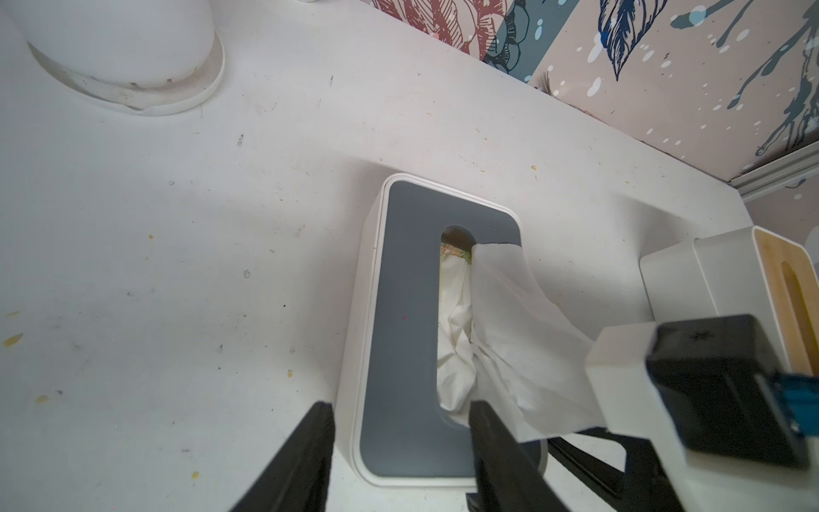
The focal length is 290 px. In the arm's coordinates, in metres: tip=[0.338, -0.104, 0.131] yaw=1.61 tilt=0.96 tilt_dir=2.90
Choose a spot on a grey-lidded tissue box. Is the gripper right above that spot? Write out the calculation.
Grey-lidded tissue box: at (399, 289)
Going straight down, the gripper lands at: (360, 406)
Offset right in the image ≈ 0.020 m
Offset up in the image ≈ 0.060 m
Image right, in the arm's axes = (cos(yaw), sin(yaw)) = (cos(1.61), sin(1.61)) = (-0.039, 0.999)
Image up, in the arm's axes = (-sin(yaw), cos(yaw)) = (-0.999, -0.039)
Move = offset right · image right + offset up · image up = 0.020 · (-0.039, 0.999) + 0.060 · (-0.999, -0.039) = (-0.061, 0.018) m
New position = tip + move = (0.338, -0.104) + (-0.061, 0.018) = (0.277, -0.086) m
Length of the move = √((-0.061)² + 0.018²) = 0.064 m
Lined up (within 0.02 m)? 0.064 ≥ 0.02, so no
